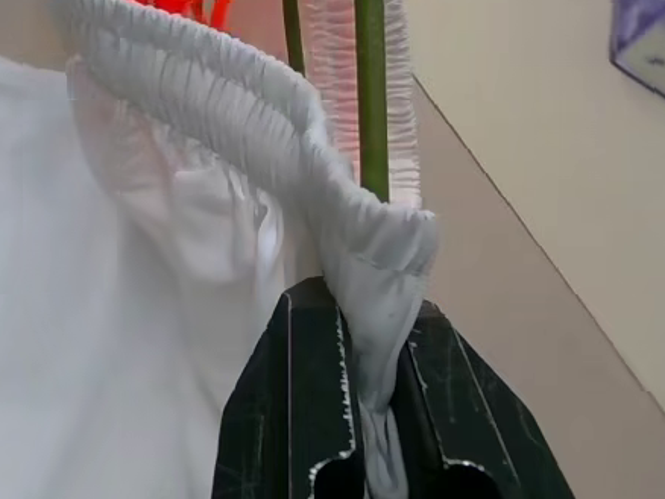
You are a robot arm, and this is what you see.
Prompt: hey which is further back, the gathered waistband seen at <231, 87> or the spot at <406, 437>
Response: The gathered waistband seen at <231, 87>

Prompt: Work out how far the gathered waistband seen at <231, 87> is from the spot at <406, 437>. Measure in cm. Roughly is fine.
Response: Roughly 6 cm

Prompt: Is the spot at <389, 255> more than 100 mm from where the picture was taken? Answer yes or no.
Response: No

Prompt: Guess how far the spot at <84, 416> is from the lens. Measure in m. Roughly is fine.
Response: Roughly 0.21 m

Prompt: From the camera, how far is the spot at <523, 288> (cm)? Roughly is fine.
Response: Roughly 32 cm

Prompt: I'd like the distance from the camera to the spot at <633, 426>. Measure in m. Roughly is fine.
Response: Roughly 0.31 m

